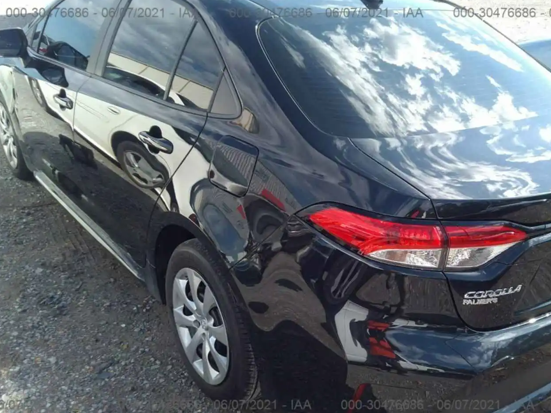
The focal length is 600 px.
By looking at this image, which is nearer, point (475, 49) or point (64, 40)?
point (475, 49)

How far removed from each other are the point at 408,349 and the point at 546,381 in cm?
65

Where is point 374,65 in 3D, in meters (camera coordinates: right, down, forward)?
(0.40, -0.57, 2.43)

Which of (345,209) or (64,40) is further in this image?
(64,40)

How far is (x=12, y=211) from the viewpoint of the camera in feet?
15.0

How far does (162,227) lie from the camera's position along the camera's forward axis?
2.72 m

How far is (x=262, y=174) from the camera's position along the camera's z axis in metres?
2.13

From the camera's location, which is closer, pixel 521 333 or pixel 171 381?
pixel 521 333

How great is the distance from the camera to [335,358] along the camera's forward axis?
1.94 metres

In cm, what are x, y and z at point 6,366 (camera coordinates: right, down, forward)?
(-129, 77, 298)

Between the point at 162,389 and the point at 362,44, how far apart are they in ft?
5.89

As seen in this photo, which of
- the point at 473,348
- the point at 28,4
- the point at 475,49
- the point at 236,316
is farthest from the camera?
the point at 28,4

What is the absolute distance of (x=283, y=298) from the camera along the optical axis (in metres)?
2.06

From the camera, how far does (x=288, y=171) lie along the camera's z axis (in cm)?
205

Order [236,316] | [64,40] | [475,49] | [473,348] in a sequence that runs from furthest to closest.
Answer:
[64,40], [475,49], [236,316], [473,348]

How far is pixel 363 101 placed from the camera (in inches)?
87.9

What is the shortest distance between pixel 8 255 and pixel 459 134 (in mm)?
3058

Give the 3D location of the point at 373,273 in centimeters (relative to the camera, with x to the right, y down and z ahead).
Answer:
(30, 20, 181)

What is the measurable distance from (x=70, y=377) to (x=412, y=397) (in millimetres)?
1757

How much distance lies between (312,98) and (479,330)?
3.31ft

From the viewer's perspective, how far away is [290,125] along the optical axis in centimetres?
213

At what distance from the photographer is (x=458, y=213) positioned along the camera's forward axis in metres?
1.77

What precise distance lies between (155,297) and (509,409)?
174 cm
